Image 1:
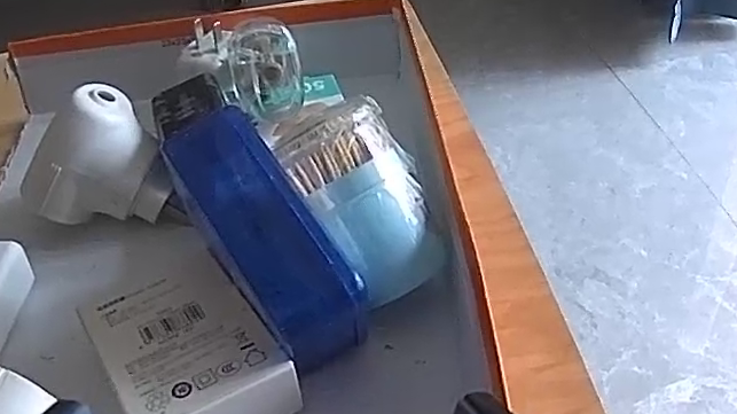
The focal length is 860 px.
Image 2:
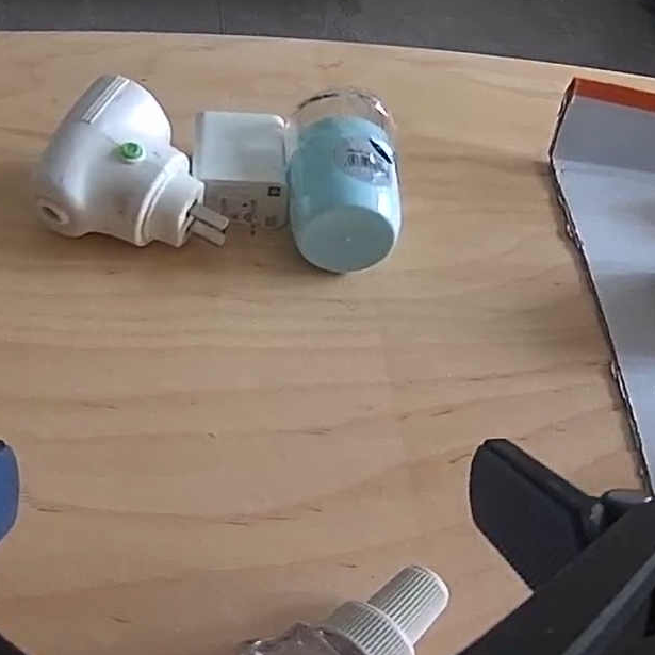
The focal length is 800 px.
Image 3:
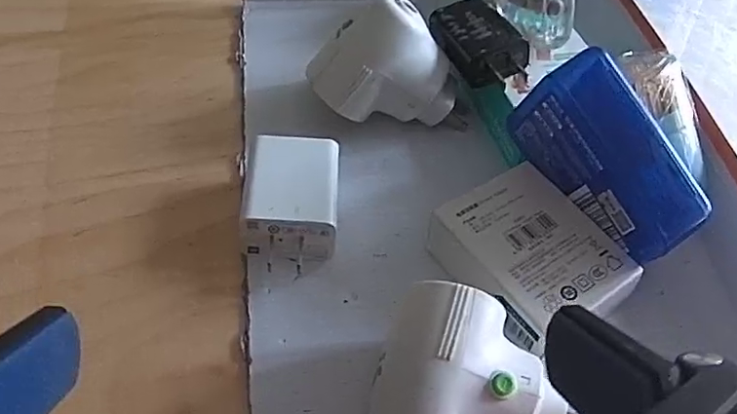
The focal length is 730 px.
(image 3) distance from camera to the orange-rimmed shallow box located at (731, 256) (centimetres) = 29.6
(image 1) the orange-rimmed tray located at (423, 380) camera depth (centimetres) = 30.1
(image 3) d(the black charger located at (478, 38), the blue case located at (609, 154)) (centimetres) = 10.0
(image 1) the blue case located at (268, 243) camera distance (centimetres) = 28.1
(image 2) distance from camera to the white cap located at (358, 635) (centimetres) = 18.8
